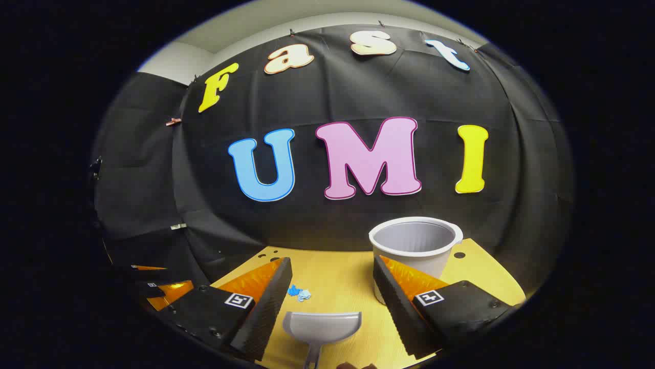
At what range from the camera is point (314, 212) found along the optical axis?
665 mm

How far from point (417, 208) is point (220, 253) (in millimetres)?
1041

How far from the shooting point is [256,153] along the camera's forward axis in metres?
0.639

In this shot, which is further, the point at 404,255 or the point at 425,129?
the point at 425,129

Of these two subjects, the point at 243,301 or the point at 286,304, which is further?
the point at 286,304

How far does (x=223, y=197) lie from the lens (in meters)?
0.715

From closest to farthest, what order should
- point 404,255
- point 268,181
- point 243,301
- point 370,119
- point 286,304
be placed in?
point 243,301
point 404,255
point 286,304
point 370,119
point 268,181

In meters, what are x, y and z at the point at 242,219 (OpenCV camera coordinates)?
(-0.436, 0.177, 0.733)

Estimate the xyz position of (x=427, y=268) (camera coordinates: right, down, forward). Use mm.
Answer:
(207, 189, 255)

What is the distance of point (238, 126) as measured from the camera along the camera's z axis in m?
0.627

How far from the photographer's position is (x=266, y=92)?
578mm

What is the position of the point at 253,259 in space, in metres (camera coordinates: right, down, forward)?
(-0.381, 0.406, 0.699)

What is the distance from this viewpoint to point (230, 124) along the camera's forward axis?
0.631m

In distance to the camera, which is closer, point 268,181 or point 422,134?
point 422,134

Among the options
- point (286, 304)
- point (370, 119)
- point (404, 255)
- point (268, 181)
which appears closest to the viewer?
point (404, 255)

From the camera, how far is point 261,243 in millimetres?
820

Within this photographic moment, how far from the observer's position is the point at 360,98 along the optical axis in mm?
513

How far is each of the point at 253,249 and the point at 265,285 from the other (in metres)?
0.879

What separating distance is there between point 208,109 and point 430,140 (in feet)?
3.664

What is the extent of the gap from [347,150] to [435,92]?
18.43 inches

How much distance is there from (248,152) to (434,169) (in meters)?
0.754

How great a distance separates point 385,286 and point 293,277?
0.583m

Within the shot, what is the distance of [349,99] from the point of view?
1.716ft
